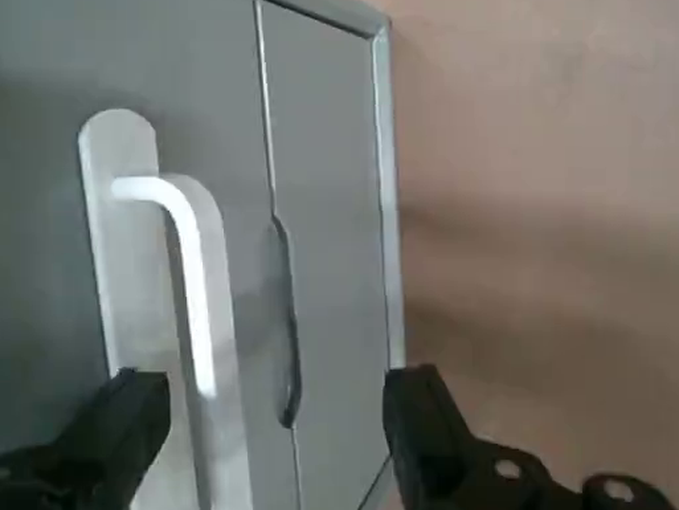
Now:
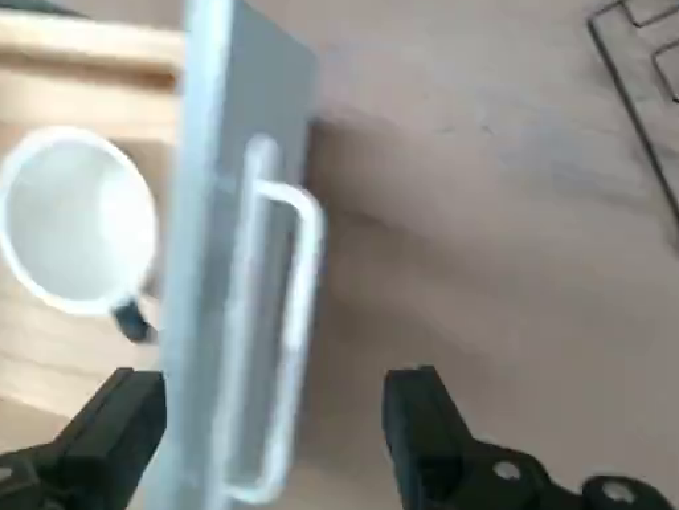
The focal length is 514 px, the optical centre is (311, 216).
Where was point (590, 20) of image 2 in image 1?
out of view
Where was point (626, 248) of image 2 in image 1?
out of view
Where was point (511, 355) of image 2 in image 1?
out of view
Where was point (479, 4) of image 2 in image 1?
out of view
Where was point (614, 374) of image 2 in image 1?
out of view
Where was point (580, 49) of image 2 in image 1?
out of view
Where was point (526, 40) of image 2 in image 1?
out of view
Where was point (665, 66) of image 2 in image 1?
out of view
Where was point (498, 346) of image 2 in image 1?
out of view
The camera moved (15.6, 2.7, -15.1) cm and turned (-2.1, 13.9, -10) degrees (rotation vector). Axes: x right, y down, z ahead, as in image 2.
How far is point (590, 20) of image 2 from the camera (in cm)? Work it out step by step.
In image 1: out of view, so can't triangulate
Depth ≈ 41.9 cm
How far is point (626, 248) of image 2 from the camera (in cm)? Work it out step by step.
In image 1: out of view, so can't triangulate
Depth ≈ 43.7 cm
